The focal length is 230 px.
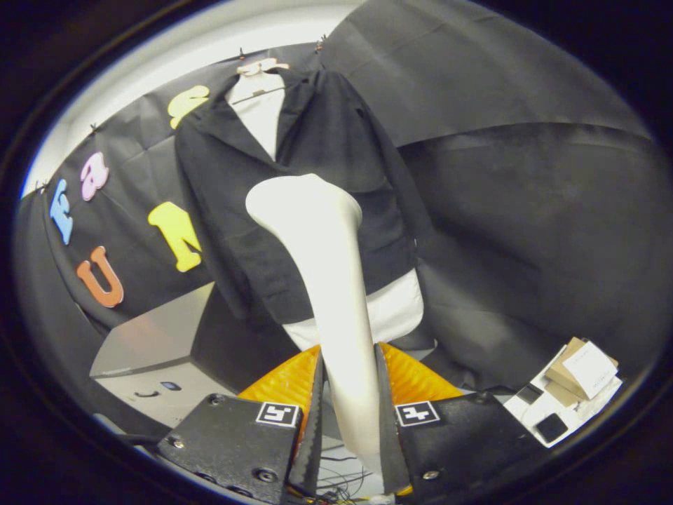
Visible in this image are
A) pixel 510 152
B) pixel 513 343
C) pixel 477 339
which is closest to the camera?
pixel 510 152

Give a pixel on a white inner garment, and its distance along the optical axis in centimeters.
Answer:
[399,308], 57.8 centimeters

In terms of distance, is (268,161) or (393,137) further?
(393,137)

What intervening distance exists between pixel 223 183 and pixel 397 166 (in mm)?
380

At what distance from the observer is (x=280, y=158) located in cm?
40.2

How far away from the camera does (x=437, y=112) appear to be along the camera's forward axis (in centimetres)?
41.9

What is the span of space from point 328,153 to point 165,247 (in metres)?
0.777

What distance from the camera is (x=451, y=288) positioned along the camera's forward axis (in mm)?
768

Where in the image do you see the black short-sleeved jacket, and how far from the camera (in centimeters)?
(338, 140), 42.4 centimeters

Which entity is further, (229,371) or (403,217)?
(403,217)

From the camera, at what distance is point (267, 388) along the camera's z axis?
0.085 meters

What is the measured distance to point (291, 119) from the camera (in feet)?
1.238

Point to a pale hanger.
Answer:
[261, 66]

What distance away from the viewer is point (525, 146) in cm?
29.7

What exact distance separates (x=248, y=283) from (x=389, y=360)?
475mm

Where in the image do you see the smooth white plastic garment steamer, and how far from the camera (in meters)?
[326,281], 0.137 meters

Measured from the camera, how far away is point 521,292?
49.9 centimetres

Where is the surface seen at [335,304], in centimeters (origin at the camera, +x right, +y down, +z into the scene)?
(-0.1, 3.5, 12.9)

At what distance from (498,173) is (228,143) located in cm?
59.9

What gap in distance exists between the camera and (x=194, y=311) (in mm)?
436

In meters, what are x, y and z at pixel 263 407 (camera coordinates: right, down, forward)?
(-0.030, 0.067, 0.063)
